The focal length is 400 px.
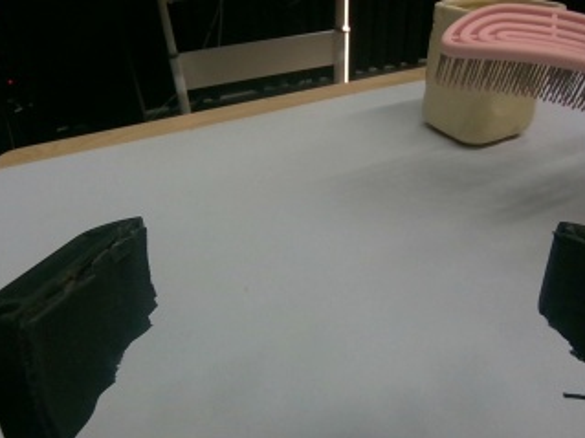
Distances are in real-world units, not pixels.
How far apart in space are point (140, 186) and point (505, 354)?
28.1 cm

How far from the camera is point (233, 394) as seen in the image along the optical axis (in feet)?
0.578

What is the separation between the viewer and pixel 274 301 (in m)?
0.219

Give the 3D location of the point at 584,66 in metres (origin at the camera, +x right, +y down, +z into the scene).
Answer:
(0.154, -0.081, 0.203)

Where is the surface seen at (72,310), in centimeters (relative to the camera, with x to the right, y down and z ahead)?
(-3.5, 1.5, 6.5)

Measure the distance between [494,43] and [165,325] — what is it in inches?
9.34

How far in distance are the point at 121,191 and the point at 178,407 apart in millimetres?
200

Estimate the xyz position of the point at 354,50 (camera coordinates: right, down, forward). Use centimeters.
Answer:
(37.2, -100.3, 234.8)

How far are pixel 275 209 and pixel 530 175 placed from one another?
0.679 ft

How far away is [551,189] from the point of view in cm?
29.3

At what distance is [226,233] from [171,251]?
37 mm

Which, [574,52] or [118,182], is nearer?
[574,52]

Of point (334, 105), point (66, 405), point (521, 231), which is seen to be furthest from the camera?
point (334, 105)

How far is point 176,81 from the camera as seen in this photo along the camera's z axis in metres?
1.621

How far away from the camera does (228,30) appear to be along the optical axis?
6.071 feet

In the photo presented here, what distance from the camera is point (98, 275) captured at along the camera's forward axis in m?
0.071

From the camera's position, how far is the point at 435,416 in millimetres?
163

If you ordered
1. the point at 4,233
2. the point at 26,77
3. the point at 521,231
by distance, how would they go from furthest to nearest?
the point at 26,77, the point at 4,233, the point at 521,231

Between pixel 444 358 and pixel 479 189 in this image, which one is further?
pixel 479 189

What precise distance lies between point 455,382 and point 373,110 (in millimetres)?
320

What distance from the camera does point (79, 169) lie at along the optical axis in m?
0.355

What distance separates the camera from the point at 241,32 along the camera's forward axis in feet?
6.174

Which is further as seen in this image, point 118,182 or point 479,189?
point 118,182
